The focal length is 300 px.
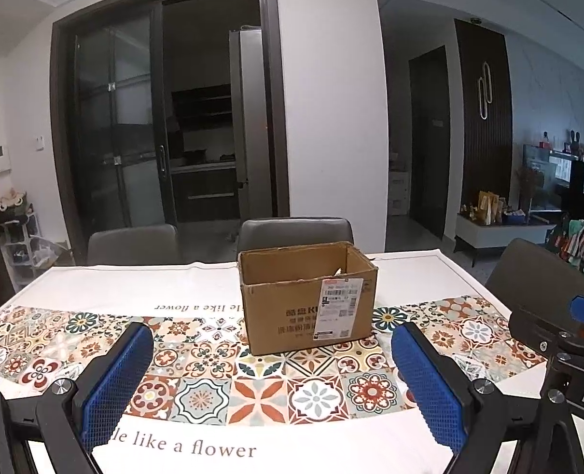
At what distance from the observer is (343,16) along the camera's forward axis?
131.0 centimetres

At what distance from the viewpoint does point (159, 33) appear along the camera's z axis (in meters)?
1.37

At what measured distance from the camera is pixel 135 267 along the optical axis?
87.0 cm

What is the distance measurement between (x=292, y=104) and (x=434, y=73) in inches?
85.00

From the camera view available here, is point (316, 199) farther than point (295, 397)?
Yes

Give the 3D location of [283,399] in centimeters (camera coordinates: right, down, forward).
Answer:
(-1.0, 24.8, 40.7)

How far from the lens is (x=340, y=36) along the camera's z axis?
1356 mm

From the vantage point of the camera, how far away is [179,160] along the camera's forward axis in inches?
143.31

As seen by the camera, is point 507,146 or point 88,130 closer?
point 88,130

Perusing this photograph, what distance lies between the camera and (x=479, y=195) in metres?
2.33

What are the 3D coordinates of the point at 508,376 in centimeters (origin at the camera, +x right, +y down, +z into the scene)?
(39.1, 24.3, 37.8)

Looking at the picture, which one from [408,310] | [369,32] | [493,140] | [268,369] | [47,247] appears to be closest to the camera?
[268,369]

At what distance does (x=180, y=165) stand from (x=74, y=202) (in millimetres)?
2044

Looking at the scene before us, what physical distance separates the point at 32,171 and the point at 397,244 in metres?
3.27

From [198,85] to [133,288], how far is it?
3.24 meters

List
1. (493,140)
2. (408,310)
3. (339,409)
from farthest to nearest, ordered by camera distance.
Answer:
(493,140)
(408,310)
(339,409)

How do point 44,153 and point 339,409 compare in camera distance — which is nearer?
point 339,409

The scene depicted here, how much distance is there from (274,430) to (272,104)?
150.2cm

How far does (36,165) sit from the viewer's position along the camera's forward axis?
145.4 cm

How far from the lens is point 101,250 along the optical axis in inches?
34.98

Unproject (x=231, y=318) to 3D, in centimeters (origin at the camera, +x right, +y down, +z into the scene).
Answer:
(-12.8, 17.7, 61.5)

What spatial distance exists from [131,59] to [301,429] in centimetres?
201.1

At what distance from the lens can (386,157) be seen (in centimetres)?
159.8
